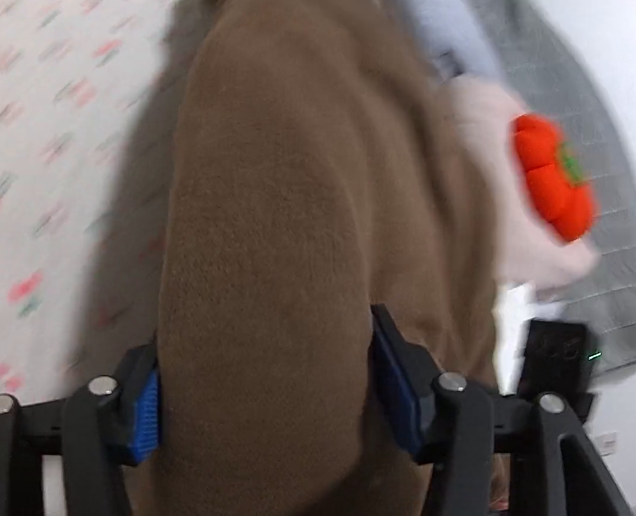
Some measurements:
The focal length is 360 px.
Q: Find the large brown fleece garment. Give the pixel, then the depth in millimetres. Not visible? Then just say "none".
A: (283, 214), 96 millimetres
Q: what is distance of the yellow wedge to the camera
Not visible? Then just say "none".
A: none
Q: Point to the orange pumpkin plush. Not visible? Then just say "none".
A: (553, 178)
